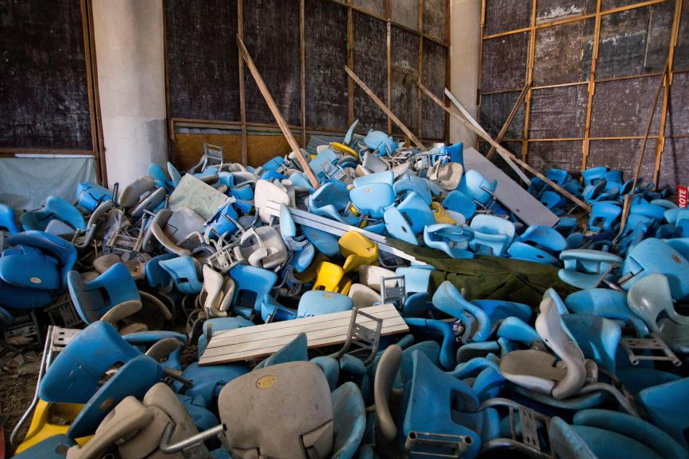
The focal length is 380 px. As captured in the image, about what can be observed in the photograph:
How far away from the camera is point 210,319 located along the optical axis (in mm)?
2726

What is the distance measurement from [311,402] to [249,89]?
222 inches

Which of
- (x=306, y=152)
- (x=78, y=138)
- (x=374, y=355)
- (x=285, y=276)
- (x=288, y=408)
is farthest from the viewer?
(x=306, y=152)

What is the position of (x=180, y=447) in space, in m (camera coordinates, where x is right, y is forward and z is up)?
(-0.41, 0.98, -0.55)

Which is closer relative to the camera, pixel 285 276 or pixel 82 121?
pixel 285 276

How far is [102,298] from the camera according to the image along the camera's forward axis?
2559 mm

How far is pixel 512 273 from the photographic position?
272 cm

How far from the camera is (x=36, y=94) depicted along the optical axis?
441 centimetres

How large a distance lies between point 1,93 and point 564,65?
8.72 m

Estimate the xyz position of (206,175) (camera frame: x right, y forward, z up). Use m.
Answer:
(-1.62, 4.59, 0.64)

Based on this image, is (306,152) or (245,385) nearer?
(245,385)

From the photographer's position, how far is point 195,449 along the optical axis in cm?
103

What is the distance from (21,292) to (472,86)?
8.52 metres

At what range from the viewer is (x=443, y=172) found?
4765 mm

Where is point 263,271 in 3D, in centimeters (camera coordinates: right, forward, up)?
(-61, 292, -32)

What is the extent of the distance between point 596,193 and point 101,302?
6.52m

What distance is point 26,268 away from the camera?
2652mm

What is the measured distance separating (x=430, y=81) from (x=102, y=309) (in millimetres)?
7844

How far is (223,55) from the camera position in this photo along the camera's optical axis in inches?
221

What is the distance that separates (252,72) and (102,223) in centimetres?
301

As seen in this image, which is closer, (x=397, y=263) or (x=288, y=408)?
(x=288, y=408)

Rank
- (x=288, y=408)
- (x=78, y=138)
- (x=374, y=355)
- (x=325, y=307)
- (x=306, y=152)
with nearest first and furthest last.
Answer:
(x=288, y=408), (x=374, y=355), (x=325, y=307), (x=78, y=138), (x=306, y=152)

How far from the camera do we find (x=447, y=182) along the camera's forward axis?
4620 mm
